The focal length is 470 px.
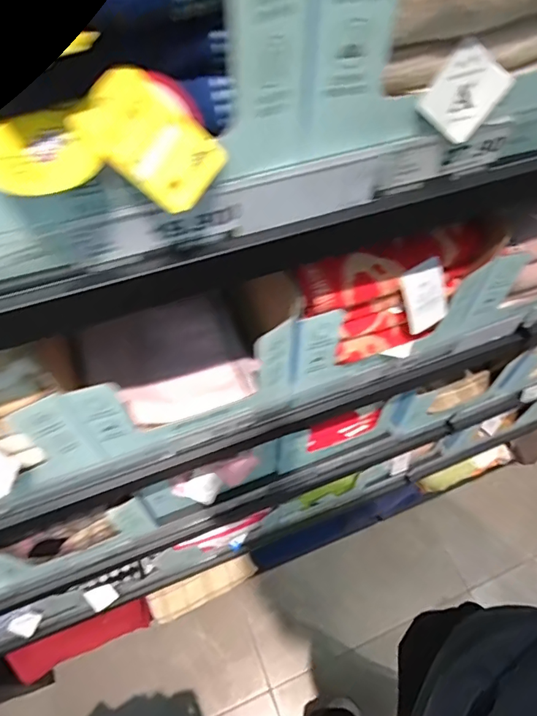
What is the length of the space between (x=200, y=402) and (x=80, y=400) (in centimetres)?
12.3

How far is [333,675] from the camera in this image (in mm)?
1210

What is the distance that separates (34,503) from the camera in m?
0.471

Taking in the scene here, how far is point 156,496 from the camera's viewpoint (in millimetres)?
661

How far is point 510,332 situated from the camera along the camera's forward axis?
577 millimetres

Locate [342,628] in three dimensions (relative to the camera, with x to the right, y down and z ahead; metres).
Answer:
(0.198, 0.725, 1.266)

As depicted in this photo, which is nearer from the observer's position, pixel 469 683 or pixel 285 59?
pixel 285 59

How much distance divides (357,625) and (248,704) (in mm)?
337

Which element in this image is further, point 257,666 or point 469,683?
point 257,666

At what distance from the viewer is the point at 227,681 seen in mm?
1182

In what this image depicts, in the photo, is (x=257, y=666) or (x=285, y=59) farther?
(x=257, y=666)

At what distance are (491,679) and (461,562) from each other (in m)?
1.051

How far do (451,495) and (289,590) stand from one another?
0.546m

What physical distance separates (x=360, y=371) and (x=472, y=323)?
13.9cm

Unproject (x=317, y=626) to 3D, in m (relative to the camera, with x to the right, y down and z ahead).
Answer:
(0.132, 0.719, 1.265)

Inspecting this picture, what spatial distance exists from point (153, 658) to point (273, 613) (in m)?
0.321

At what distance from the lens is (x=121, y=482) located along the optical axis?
1.669 feet

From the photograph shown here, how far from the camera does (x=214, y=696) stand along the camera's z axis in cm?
116.5

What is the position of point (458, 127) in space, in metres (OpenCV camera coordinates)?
(0.111, -0.134, 0.274)

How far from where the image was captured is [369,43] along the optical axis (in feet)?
0.750

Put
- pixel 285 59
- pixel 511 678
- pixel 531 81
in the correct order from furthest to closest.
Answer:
pixel 511 678 > pixel 531 81 > pixel 285 59

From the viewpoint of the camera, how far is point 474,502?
4.562ft

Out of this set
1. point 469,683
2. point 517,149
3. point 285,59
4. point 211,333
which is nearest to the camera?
point 285,59
